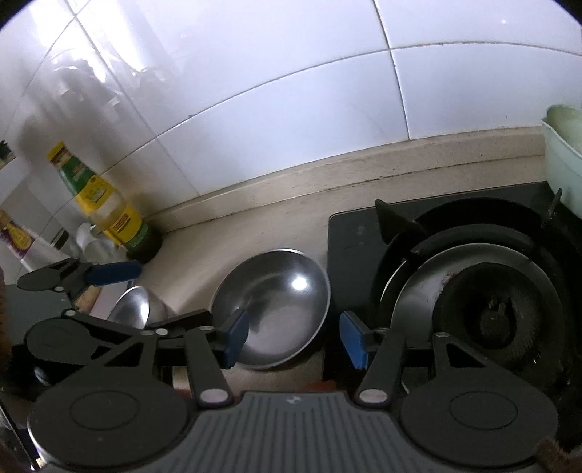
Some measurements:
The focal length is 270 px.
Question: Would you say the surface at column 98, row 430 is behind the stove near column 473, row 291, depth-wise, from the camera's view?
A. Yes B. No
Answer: B.

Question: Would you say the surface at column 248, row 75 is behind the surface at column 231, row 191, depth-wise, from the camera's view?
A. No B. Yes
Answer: A.

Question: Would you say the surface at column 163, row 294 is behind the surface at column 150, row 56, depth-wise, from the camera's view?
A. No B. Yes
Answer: B.

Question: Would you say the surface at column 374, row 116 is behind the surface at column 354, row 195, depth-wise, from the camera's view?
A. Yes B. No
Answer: B.

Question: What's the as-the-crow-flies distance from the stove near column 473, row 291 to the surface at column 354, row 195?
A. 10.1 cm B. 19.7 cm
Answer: B.

